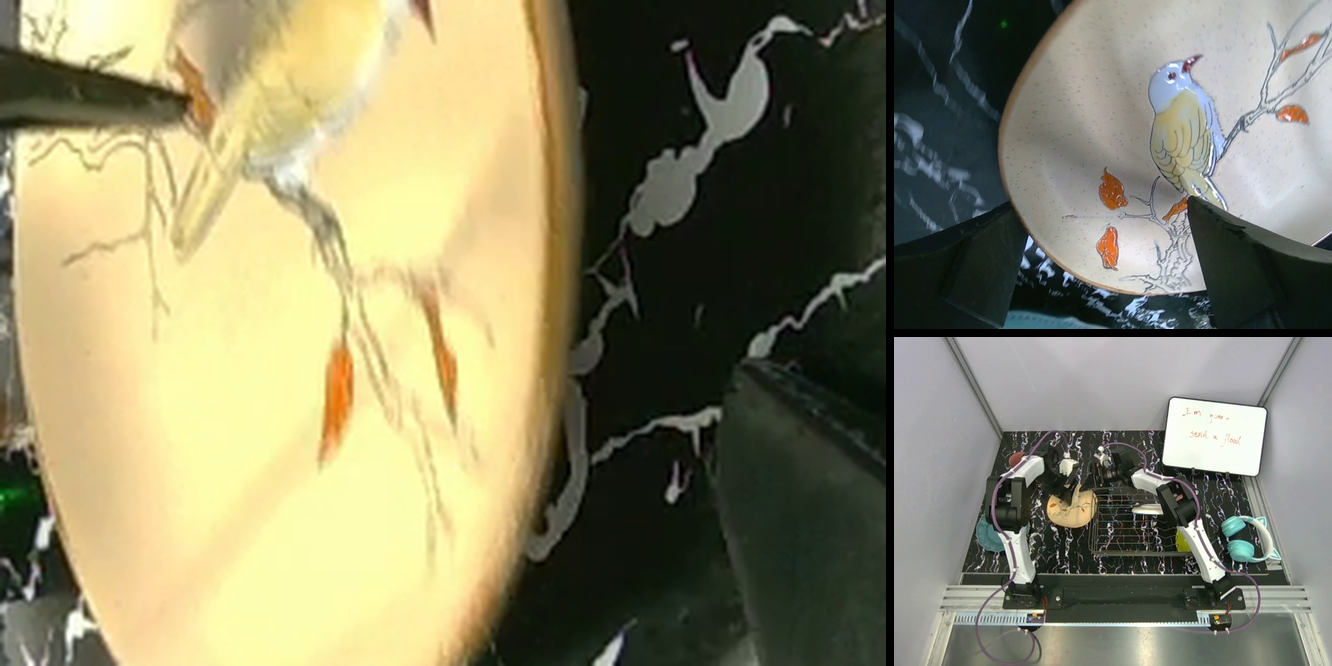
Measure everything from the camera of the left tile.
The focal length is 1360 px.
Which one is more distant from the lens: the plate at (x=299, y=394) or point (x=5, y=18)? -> point (x=5, y=18)
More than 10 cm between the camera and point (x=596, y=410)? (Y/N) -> Y
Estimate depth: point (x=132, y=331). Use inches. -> 10.5
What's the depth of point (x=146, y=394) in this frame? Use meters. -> 0.263
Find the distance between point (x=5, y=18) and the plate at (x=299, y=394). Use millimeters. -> 183
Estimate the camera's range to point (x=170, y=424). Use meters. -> 0.256
